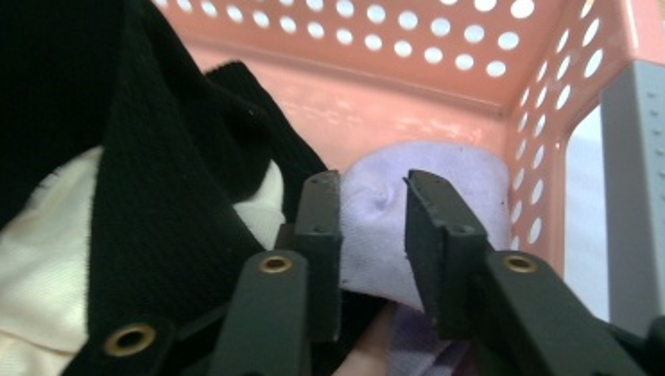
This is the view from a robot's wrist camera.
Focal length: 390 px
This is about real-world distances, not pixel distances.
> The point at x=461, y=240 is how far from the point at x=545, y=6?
Around 127 mm.
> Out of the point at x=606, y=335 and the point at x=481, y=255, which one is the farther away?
The point at x=481, y=255.
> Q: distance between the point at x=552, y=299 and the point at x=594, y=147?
Around 159 mm.
